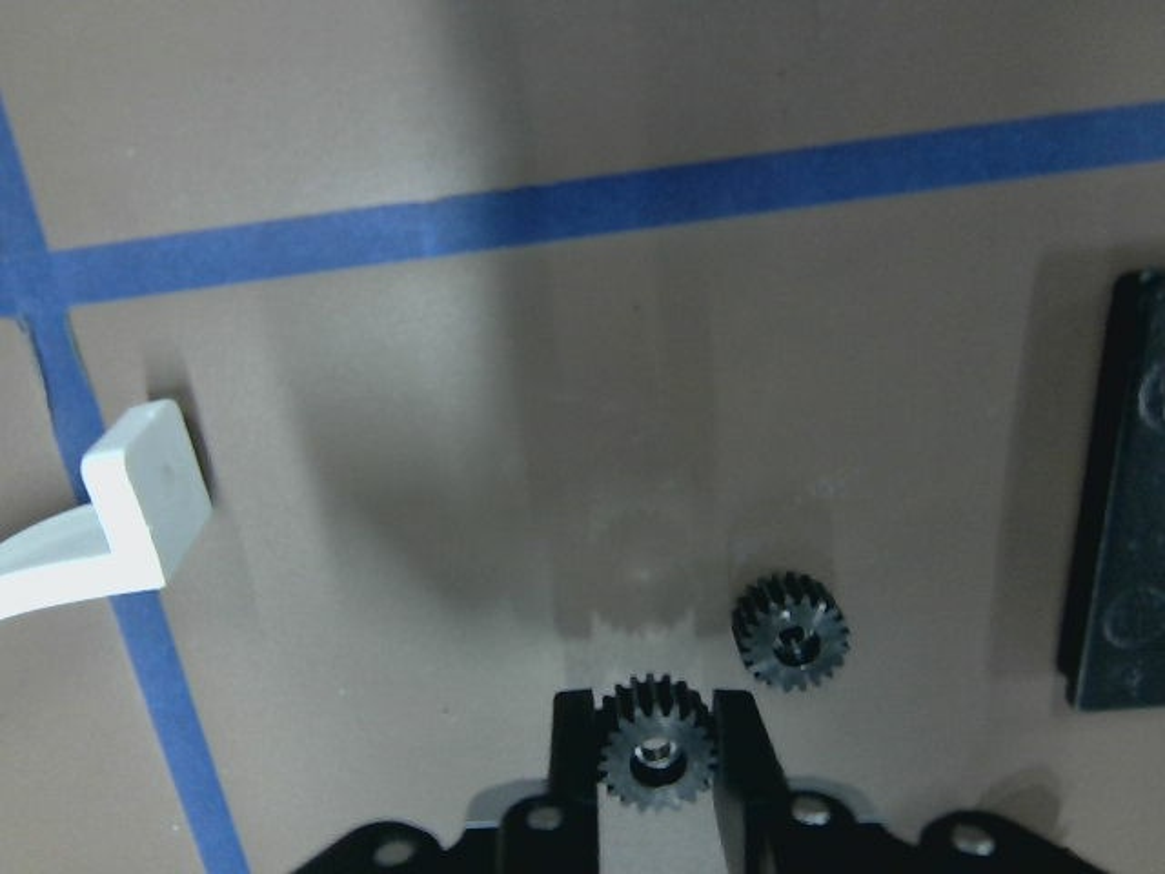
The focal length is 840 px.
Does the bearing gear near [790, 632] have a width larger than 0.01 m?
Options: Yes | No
Yes
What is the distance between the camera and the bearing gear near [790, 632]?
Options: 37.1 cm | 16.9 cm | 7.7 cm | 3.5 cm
16.9 cm
